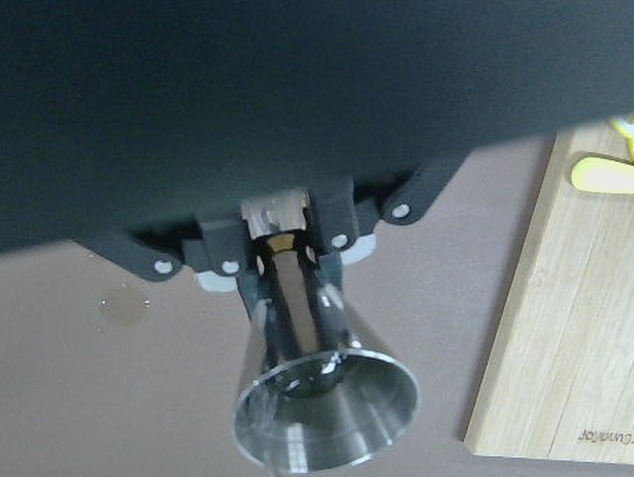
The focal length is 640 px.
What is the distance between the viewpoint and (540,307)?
0.459 meters

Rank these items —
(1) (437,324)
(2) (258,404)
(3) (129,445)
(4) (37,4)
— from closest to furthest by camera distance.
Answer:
(4) (37,4) < (2) (258,404) < (3) (129,445) < (1) (437,324)

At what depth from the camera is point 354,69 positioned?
6.5 cm

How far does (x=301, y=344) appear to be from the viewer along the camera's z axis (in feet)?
0.485

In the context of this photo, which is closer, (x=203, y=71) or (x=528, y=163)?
(x=203, y=71)

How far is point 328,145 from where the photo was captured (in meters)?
0.065

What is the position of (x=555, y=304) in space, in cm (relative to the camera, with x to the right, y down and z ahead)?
(16.8, 4.7, 46.2)

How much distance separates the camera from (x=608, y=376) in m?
0.492

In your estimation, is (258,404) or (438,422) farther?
(438,422)

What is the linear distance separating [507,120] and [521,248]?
41.5 centimetres

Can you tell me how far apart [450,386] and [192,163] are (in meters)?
0.447

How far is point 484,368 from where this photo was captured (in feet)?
1.586

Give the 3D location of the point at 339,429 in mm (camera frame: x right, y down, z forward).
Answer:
(6, 52, 172)

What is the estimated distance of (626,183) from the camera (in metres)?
0.436

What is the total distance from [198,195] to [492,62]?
3.2 centimetres

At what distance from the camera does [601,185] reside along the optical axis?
1.420 ft

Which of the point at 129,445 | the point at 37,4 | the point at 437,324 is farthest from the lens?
the point at 437,324

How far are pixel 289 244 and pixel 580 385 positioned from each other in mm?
374

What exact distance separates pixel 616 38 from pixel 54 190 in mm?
58

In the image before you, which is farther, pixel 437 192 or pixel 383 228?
pixel 383 228

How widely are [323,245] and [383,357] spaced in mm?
44

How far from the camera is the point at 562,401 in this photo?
489mm

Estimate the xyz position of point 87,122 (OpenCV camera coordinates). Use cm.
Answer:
(-2.3, -1.2, 6.2)
